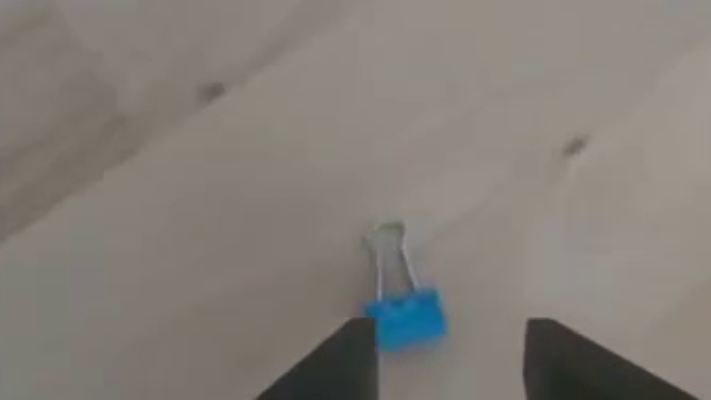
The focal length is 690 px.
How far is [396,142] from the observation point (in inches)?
5.35

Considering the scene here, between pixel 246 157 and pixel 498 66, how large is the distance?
54 mm

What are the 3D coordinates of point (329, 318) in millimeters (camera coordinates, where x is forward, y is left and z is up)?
(133, 5, -23)

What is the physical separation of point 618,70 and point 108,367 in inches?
4.65

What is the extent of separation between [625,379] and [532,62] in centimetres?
8.0

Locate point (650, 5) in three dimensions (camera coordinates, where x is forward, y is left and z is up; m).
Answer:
(0.147, -0.063, 0.042)

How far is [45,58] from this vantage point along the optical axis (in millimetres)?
123

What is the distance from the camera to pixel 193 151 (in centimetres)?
12.8

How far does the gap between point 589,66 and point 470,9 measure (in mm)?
28

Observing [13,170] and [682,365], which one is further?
[682,365]

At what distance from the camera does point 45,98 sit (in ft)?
0.40

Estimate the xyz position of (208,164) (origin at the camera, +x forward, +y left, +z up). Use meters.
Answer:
(0.129, 0.027, 0.007)

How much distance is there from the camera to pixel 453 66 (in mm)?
138

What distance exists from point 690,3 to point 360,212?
86 mm

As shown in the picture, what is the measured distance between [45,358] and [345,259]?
5.7cm

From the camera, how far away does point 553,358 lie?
0.283 ft

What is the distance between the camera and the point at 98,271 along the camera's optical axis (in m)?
0.12

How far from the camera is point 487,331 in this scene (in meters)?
0.14

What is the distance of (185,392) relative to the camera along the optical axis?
0.13 m

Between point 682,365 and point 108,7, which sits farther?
point 682,365
